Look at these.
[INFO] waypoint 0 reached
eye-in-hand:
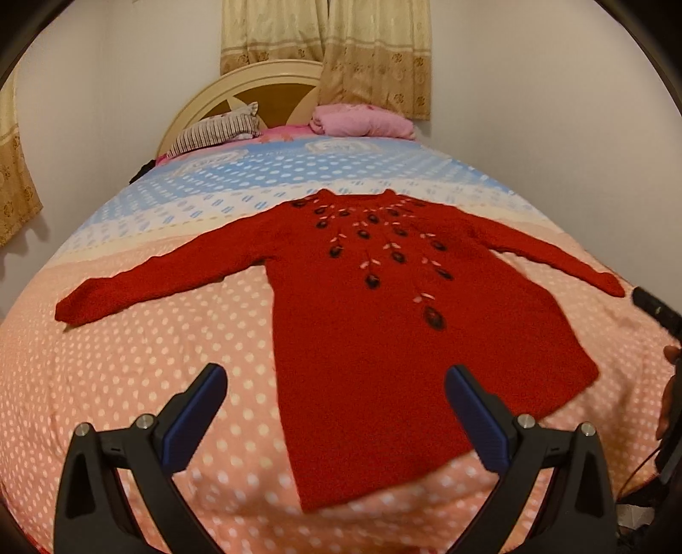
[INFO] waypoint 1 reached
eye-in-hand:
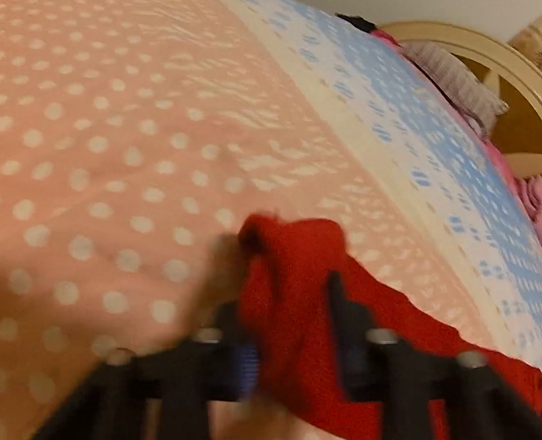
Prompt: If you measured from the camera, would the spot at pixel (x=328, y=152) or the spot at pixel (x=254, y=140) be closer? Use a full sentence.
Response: Of the spot at pixel (x=328, y=152) and the spot at pixel (x=254, y=140), nearest the camera position is the spot at pixel (x=254, y=140).

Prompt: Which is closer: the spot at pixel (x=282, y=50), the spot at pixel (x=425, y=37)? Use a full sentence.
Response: Weighing the spot at pixel (x=282, y=50) against the spot at pixel (x=425, y=37) for camera distance, the nearer is the spot at pixel (x=282, y=50).

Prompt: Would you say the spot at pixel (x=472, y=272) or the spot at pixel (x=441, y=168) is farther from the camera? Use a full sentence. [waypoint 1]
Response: Of the pair the spot at pixel (x=472, y=272) and the spot at pixel (x=441, y=168), the one farther out is the spot at pixel (x=441, y=168).

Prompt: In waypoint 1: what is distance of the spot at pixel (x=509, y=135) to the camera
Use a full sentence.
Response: Judging by eye, the spot at pixel (x=509, y=135) is 1.20 m from the camera.

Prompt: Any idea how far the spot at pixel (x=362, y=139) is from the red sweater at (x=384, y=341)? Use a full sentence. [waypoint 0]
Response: In the real scene, the spot at pixel (x=362, y=139) and the red sweater at (x=384, y=341) are separated by 1.24 m, point to point.

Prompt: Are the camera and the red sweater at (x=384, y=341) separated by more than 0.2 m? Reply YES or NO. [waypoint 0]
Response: YES

